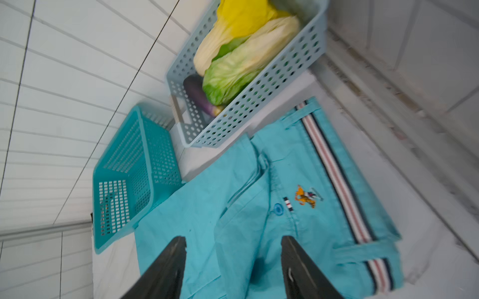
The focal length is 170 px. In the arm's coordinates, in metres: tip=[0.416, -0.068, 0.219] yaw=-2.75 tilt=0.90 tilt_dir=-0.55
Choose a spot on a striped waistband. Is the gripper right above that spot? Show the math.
Striped waistband: pixel (334, 176)
Where the gripper would land: (307, 214)
Error right in the image ≈ 0.037 m
Error up in the image ≈ 0.044 m
Image right, in the arm's axes = (cos(yaw), sin(yaw)) = (cos(-2.75), sin(-2.75)) = (-0.924, -0.382)
Image up, in the arm's axes = (-sin(yaw), cos(yaw)) = (0.382, -0.924)
Move = error right × image right + error up × image up = 0.037 × (-0.924, -0.382) + 0.044 × (0.382, -0.924) = (-0.017, -0.055) m
New position = tip + move = (0.416, -0.068) + (-0.017, -0.055) = (0.399, -0.123) m
Length of the move = √((-0.017)² + (-0.055)²) = 0.058 m
Lined up (within 0.02 m)? 0.058 ≥ 0.02, so no
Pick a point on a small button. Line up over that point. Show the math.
Small button: pixel (278, 208)
Where the gripper would land: (307, 214)
Error right in the image ≈ -0.042 m
Error up in the image ≈ 0.005 m
Image right, in the arm's axes = (cos(yaw), sin(yaw)) = (cos(-2.75), sin(-2.75)) = (-0.924, -0.382)
Image up, in the arm's axes = (-sin(yaw), cos(yaw)) = (0.382, -0.924)
Move = error right × image right + error up × image up = -0.042 × (-0.924, -0.382) + 0.005 × (0.382, -0.924) = (0.041, 0.011) m
New position = tip + move = (0.416, -0.068) + (0.041, 0.011) = (0.457, -0.057) m
Length of the move = √(0.041² + 0.011²) = 0.042 m
Lined up before moving (within 0.02 m)? 0.042 ≥ 0.02, so no
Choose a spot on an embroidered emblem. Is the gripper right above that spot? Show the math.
Embroidered emblem: pixel (306, 196)
Where the gripper would land: (307, 214)
Error right in the image ≈ 0.002 m
Error up in the image ≈ 0.022 m
Image right, in the arm's axes = (cos(yaw), sin(yaw)) = (cos(-2.75), sin(-2.75)) = (-0.924, -0.382)
Image up, in the arm's axes = (-sin(yaw), cos(yaw)) = (0.382, -0.924)
Move = error right × image right + error up × image up = 0.002 × (-0.924, -0.382) + 0.022 × (0.382, -0.924) = (0.007, -0.021) m
New position = tip + move = (0.416, -0.068) + (0.007, -0.021) = (0.423, -0.089) m
Length of the move = √(0.007² + (-0.021)²) = 0.022 m
Lined up (within 0.02 m)? 0.022 ≥ 0.02, so no
